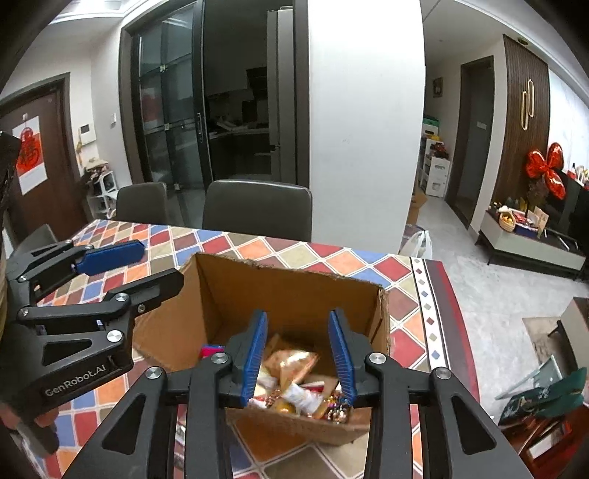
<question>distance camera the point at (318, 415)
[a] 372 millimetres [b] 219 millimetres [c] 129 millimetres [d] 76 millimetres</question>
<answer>b</answer>
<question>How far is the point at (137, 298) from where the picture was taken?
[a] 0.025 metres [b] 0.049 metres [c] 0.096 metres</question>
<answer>c</answer>
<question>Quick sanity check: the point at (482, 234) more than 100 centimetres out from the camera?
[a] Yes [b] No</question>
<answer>a</answer>
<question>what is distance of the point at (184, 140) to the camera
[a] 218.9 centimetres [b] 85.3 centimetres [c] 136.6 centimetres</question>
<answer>c</answer>
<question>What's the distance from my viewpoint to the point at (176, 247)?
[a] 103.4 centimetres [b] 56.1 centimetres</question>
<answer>b</answer>
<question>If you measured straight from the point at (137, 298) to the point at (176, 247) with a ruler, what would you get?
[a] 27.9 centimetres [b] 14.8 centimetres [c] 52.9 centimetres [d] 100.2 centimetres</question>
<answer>c</answer>
